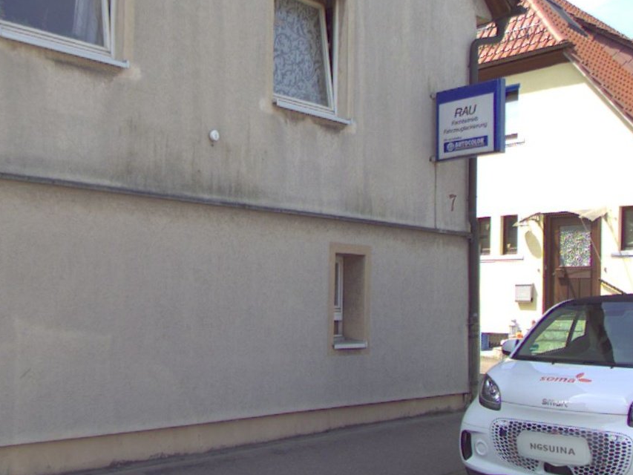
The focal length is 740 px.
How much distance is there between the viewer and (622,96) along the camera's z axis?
52.9 ft

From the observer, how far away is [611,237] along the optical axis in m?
16.2

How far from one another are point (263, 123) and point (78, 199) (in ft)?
7.32

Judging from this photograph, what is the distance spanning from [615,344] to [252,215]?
351 centimetres

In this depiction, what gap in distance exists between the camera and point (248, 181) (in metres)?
6.87

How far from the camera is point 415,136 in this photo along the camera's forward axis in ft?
29.4

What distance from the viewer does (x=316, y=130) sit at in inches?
301

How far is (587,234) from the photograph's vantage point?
16.6 m

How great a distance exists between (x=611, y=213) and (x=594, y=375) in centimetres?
1136

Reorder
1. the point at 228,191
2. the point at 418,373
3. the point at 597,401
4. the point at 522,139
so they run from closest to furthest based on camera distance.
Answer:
the point at 597,401 < the point at 228,191 < the point at 418,373 < the point at 522,139

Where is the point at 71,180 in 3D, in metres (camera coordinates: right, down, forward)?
(-1.83, -0.42, 5.35)

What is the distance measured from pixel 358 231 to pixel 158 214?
261cm

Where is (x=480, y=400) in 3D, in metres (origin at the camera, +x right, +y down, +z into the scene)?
(1.27, 1.25, 6.13)

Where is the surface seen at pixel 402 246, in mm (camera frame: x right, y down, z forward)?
(919, 101, 8563)

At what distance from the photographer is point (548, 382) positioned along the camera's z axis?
5700 millimetres

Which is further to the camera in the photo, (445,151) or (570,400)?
(445,151)

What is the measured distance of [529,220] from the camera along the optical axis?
56.6 feet

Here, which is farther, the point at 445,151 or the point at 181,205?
the point at 445,151

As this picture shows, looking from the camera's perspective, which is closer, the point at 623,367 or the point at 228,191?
the point at 623,367

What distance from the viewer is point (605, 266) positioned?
16.1 meters

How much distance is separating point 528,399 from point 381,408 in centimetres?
274

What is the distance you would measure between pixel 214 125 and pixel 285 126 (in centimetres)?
93

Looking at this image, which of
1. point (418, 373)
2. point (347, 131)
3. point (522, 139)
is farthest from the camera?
point (522, 139)
